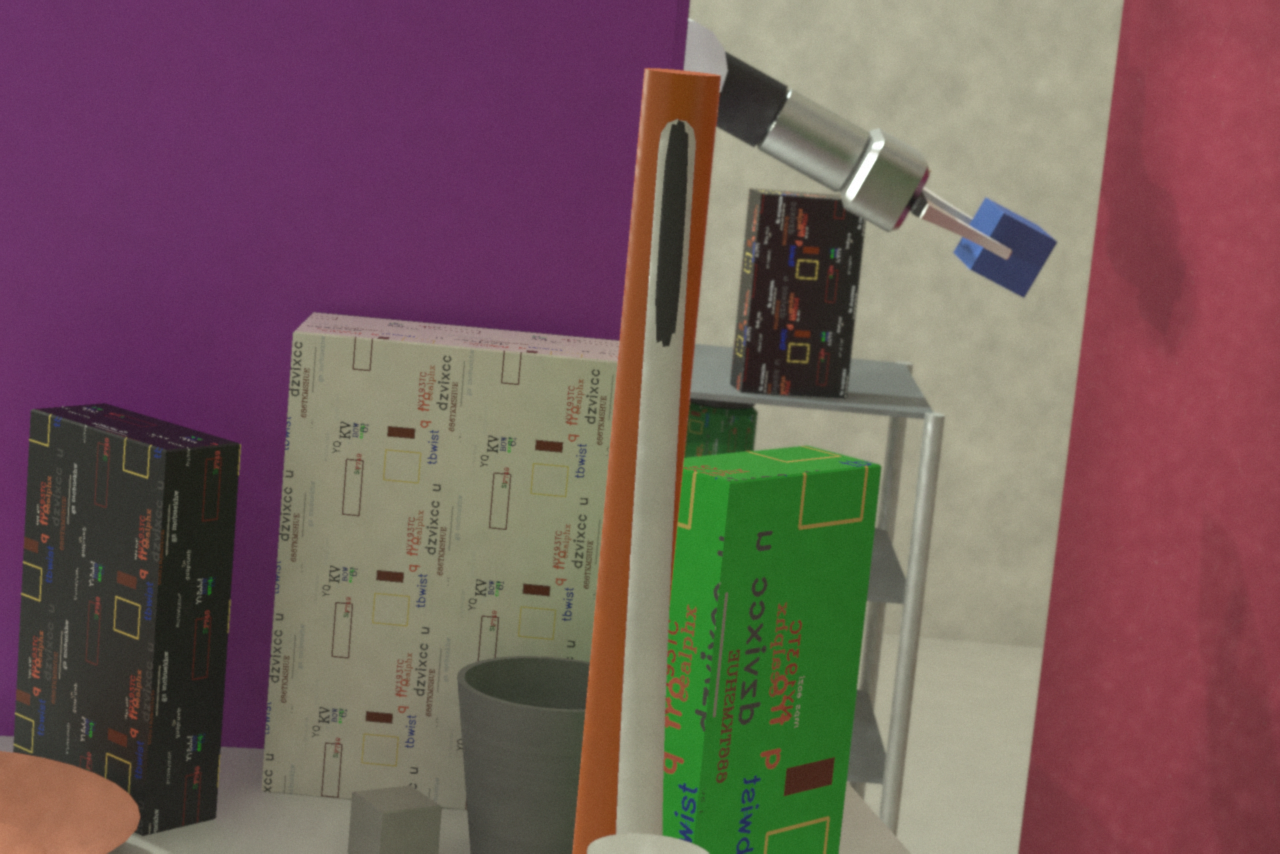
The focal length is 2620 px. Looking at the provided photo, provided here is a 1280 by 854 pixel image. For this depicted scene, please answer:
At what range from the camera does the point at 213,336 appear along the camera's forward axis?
1153mm

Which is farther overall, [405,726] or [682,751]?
[405,726]

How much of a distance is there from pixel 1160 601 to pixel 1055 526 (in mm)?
2952

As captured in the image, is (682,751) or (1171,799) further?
(1171,799)

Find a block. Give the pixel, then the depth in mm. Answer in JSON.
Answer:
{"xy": [394, 822], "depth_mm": 1044}

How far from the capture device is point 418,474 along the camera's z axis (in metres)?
1.107

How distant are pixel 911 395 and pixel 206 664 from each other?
4.204ft

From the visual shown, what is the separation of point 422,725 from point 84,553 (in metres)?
0.163

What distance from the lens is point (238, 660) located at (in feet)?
3.879

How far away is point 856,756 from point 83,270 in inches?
50.95

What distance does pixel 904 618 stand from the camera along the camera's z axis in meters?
2.219

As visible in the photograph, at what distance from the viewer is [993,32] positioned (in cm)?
450.8

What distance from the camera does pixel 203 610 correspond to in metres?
1.066

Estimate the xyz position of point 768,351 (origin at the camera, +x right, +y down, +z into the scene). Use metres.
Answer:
(0.108, -0.064, 2.205)

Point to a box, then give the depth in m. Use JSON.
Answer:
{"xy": [426, 538], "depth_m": 1.112}

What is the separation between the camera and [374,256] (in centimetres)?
115.5

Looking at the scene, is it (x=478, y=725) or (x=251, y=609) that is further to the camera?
(x=251, y=609)

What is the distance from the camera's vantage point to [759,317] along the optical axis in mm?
2198

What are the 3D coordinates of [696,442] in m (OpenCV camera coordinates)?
(0.051, 0.014, 2.347)
